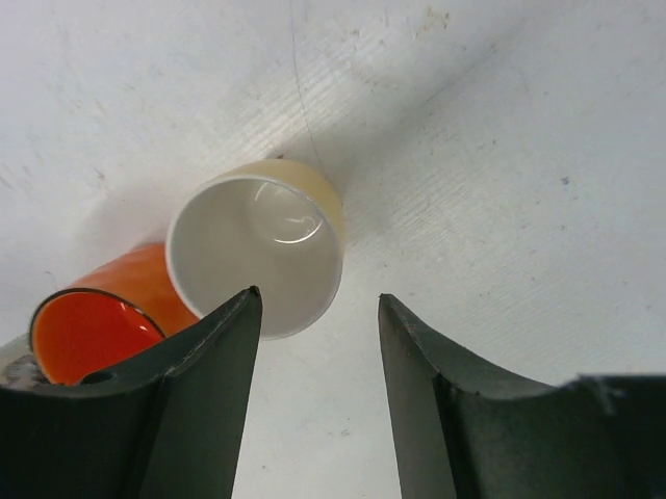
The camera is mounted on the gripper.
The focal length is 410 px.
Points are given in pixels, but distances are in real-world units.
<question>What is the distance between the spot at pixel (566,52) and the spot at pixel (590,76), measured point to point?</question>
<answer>2.0cm.</answer>
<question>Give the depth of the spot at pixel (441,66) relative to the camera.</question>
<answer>23.9cm.</answer>
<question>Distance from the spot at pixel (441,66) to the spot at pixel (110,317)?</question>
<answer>27.4cm.</answer>
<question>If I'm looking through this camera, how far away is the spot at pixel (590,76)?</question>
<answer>23.4cm.</answer>
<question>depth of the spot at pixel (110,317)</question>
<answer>28.7cm.</answer>
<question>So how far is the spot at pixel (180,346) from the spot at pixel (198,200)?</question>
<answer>10.0cm.</answer>
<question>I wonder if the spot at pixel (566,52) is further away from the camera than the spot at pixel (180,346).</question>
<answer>Yes.</answer>
